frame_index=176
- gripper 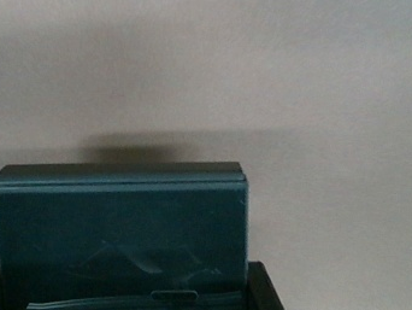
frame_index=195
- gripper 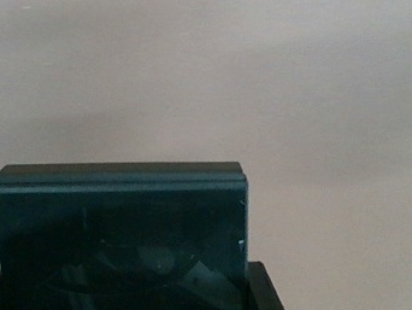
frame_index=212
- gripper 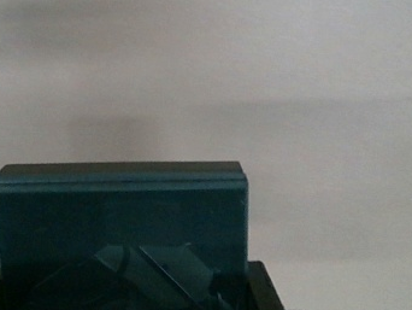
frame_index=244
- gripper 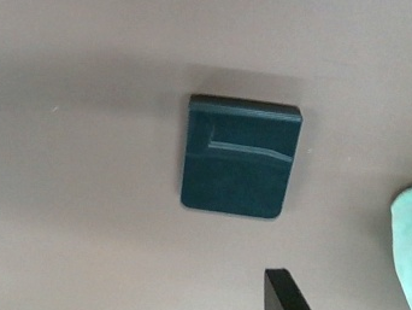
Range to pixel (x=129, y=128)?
31.6 centimeters.
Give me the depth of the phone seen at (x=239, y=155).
30.9 centimeters.
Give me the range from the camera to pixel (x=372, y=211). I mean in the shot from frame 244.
33.8 centimeters.
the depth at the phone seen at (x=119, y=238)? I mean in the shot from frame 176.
13.1 centimeters.
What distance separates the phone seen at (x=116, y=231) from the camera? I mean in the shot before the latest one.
12.8 centimeters.
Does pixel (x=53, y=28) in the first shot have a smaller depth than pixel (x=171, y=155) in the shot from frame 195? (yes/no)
Yes.
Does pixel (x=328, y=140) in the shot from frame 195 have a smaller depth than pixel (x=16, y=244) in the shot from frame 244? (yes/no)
Yes.
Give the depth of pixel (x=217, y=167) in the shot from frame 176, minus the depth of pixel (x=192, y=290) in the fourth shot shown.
-25.3 centimeters.
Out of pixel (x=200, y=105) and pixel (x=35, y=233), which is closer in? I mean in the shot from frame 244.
Pixel (x=200, y=105).
